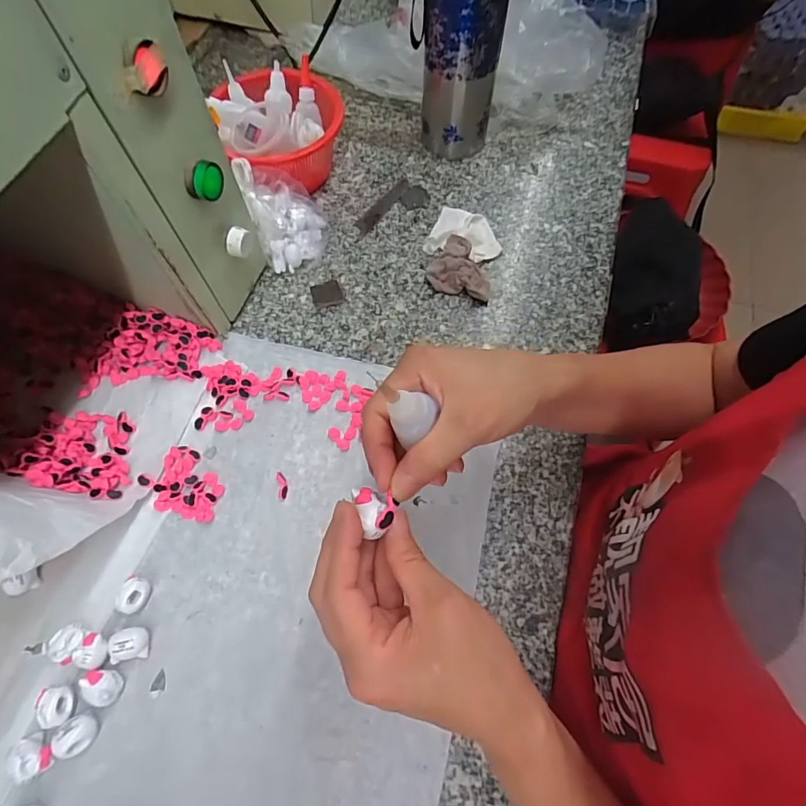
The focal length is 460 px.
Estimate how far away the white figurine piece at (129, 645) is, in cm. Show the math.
Endpoints: (107, 645), (149, 645)
Real size ≈ 3.1 cm
Size in pixels = 149 − 107 = 42 px
Depth = focal length × real size / size in pixels = 460 × 3.1 / 42 = 34.0 cm
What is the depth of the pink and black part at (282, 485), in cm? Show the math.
Endpoints: (280, 471), (283, 500)
Real size ≈ 2.5 cm
Size in pixels = √((283 − 280)² + (500 − 471)²) = 29 px
Depth = focal length × real size / size in pixels = 460 × 2.5 / 29 = 39.7 cm
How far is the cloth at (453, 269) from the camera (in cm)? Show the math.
Endpoints: (454, 234), (454, 295)
Real size ≈ 6.3 cm
Size in pixels = 295 − 234 = 61 px
Depth = focal length × real size / size in pixels = 460 × 6.3 / 61 = 47.5 cm
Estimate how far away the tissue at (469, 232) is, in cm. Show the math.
Endpoints: (427, 236), (501, 250)
Real size ≈ 8.3 cm
Size in pixels = √((501 − 427)² + (250 − 236)²) = 75 px
Depth = focal length × real size / size in pixels = 460 × 8.3 / 75 = 50.9 cm
